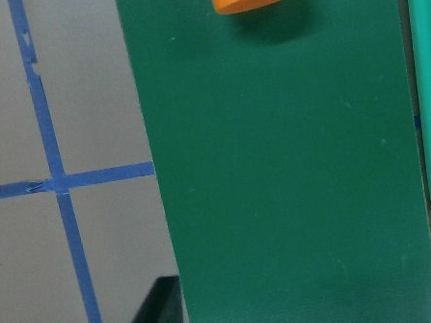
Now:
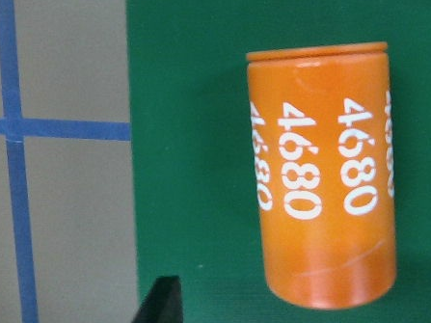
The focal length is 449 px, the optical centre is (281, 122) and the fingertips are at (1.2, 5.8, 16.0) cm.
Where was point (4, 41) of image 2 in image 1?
[42, 121]
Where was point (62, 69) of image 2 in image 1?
[89, 132]
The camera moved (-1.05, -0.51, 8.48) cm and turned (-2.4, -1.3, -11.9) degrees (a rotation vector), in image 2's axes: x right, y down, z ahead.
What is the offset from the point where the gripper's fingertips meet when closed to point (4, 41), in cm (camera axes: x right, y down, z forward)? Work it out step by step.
In image 1: (42, 121)
Lens distortion: small
Without the rotation = (42, 121) rotated by (2.4, 1.3, 11.9) degrees = (61, 55)
Shift in x = 61 - 4 = 57 px
Pixels from centre = 61 - 281 = -220 px
Depth = (focal length * move right - pixels from centre * move ahead) / shift = (449 * (-1.05) - (-220) * 8.48) / 57 = (-471.45 - (-1865.6)) / 57 = 1394.15 / 57 = 24.5 cm
Right of the camera = (x - centre x) * depth / focal length = (4 - 281) * 24.5 / 449 = -15.1 cm
Down from the camera = (y - centre y) * depth / focal length = (41 - 122) * 24.5 / 449 = -4.4 cm
Offset = (right, down, depth) - fingertips = (-15.1, -4.4, 24.5) - (1.2, 5.8, 16.0) = (-16.3, -10.2, 8.5) cm
Is that point where the fingertips would close? no
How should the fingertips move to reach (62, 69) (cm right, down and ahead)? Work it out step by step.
In image 1: (89, 132)
Lens distortion: small
Without the rotation = (89, 132) rotated by (2.4, 1.3, 11.9) degrees = (105, 75)
Shift in x = 105 - 62 = 43 px
Pixels from centre = 105 - 281 = -176 px
Depth = (focal length * move right - pixels from centre * move ahead) / shift = (449 * (-1.05) - (-176) * 8.48) / 43 = (-471.45 - (-1492.48)) / 43 = 1021.03 / 43 = 23.7 cm
Right of the camera = (x - centre x) * depth / focal length = (62 - 281) * 23.7 / 449 = -11.6 cm
Down from the camera = (y - centre y) * depth / focal length = (69 - 122) * 23.7 / 449 = -2.8 cm
Offset = (right, down, depth) - fingertips = (-11.6, -2.8, 23.7) - (1.2, 5.8, 16.0) = (-12.8, -8.6, 7.7) cm
Is that point where the fingertips would close? no
